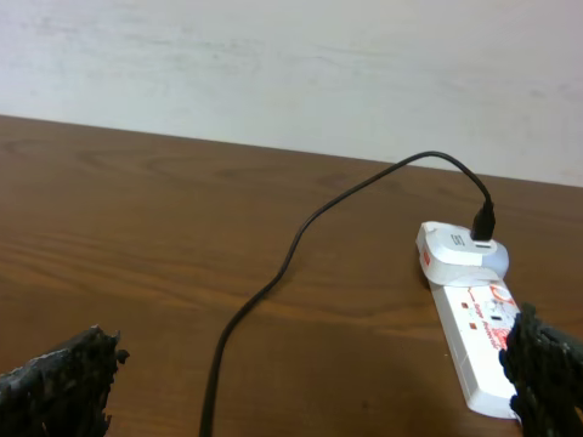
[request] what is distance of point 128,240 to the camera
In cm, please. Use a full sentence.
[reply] Seen from the camera, point 128,240 lies at a depth of 39.6 centimeters.
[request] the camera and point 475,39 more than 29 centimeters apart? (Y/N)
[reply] Y
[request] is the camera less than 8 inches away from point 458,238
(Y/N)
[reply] N
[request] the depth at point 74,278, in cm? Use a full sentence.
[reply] The camera is separated from point 74,278 by 34.6 centimeters.
